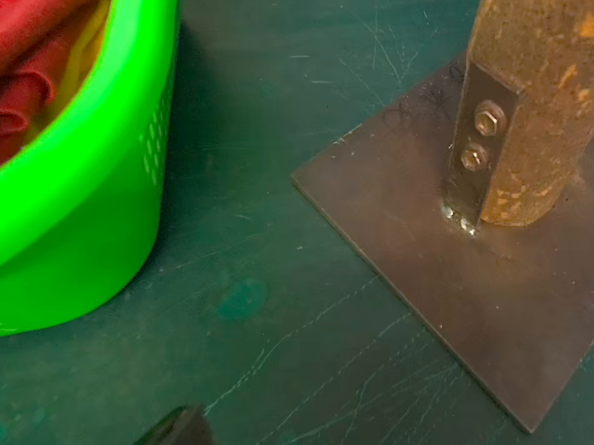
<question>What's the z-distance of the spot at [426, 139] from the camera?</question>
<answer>21.9cm.</answer>
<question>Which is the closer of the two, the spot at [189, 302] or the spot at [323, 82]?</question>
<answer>The spot at [189, 302].</answer>
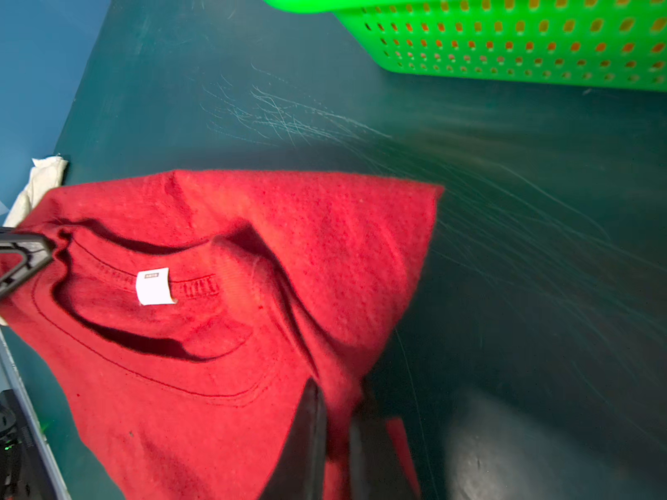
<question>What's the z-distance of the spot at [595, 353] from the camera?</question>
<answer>12.5cm.</answer>
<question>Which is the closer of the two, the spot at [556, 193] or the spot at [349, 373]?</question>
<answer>The spot at [349, 373].</answer>
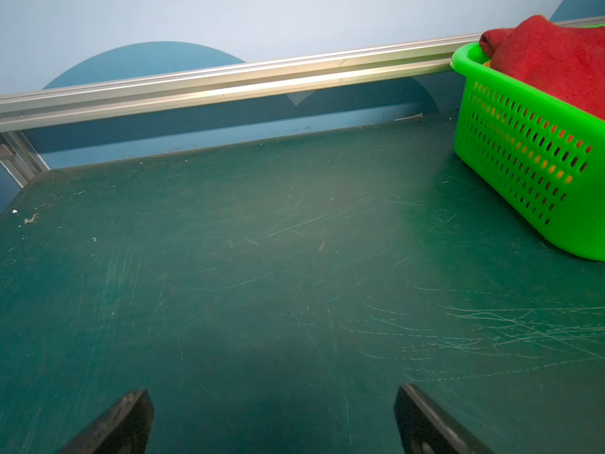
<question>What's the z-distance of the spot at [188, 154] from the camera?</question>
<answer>33.6cm.</answer>
